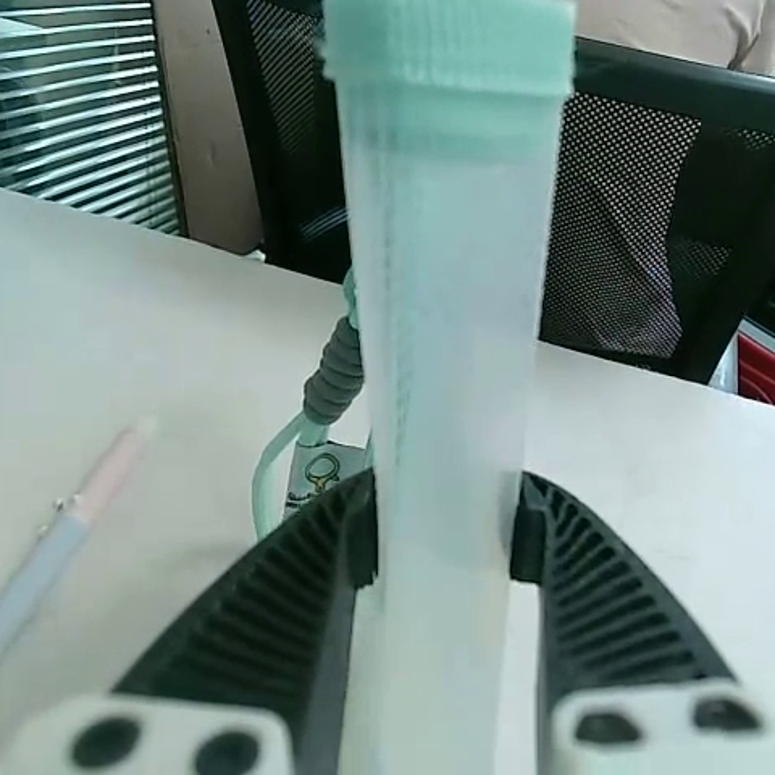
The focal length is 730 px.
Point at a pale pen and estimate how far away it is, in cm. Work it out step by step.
Location: (49, 557)
Edges: (36, 543), (68, 565)
Span in pixels = √((68 − 36)² + (565 − 543)²) = 39 px
Actual span ≈ 1.4 cm
Depth = focal length × actual span ÷ span in pixels = 730 × 1.4 ÷ 39 = 26.2 cm
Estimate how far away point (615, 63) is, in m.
0.513
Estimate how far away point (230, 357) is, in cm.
35.3
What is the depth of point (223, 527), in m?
0.273
